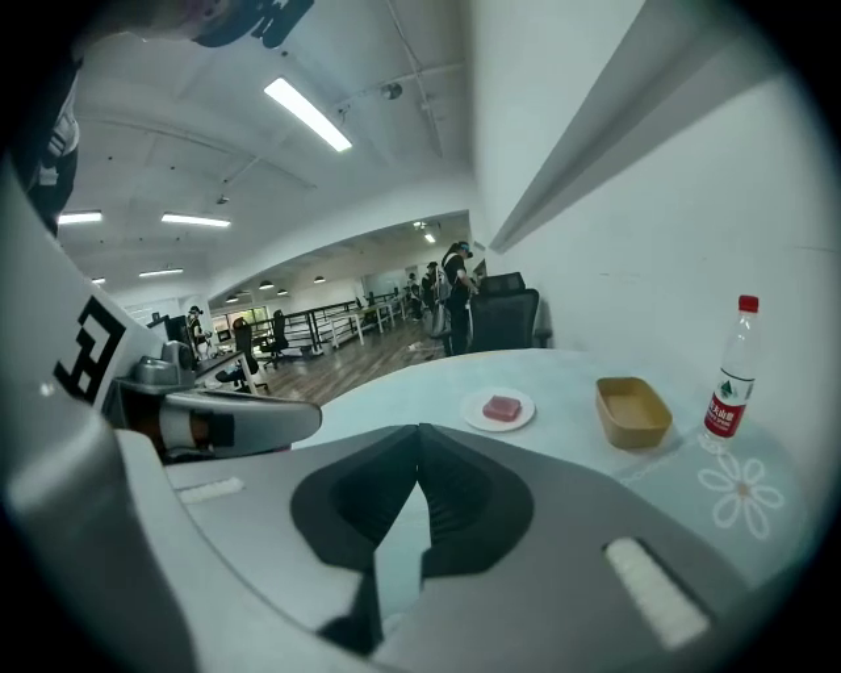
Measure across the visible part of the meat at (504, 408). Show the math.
Real span ≈ 7.7 cm
Opposite edges: (482, 408), (521, 408)
Apparent span = 521 − 482 = 39 px
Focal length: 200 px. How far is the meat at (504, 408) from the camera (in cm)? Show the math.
Distance = focal length × real span / apparent span = 200 × 7.7 / 39 = 39.5 cm
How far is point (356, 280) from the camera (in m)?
5.031
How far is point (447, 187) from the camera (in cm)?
277.6
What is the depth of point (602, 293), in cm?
66.4
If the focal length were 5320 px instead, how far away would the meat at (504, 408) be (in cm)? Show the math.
Distance = focal length × real span / apparent span = 5320 × 7.7 / 39 = 1050.4 cm
